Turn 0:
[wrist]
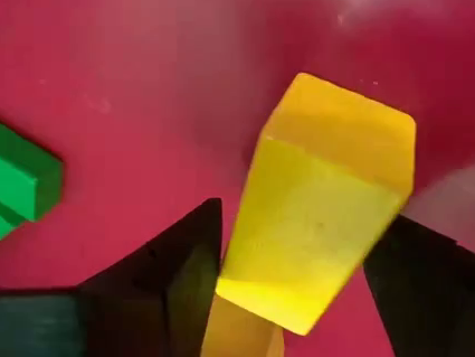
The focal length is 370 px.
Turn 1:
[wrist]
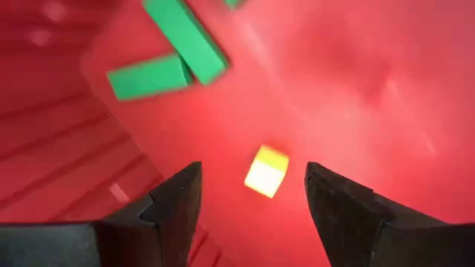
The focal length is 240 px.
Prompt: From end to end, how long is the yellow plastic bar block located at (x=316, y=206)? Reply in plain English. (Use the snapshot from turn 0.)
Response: I'd put the yellow plastic bar block located at (x=316, y=206) at 6.4 centimetres.

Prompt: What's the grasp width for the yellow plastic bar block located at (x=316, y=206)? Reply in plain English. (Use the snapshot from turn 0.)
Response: About 3.0 centimetres, judging by the image.

